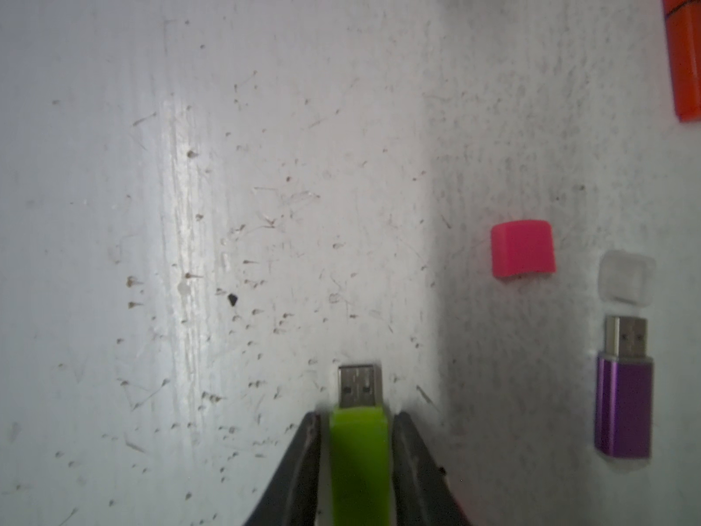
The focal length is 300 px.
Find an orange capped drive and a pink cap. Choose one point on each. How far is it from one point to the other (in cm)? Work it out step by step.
Orange capped drive: at (699, 59), depth ≈ 10.6 cm
Pink cap: at (524, 249), depth ≈ 9.7 cm
Difference across the image ≈ 9.4 cm
Depth difference = 10.6 - 9.7 = 0.9 cm
Total distance = sqrt(difference across the image^2 + depth difference^2) = sqrt(9.4^2 + 0.9^2) = 9.4 cm
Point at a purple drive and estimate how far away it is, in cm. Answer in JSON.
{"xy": [624, 405], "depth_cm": 10.0}
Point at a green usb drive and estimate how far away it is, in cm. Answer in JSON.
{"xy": [360, 454], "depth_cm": 9.1}
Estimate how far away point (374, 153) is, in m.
0.100
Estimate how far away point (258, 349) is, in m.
0.096
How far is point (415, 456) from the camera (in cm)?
7.4
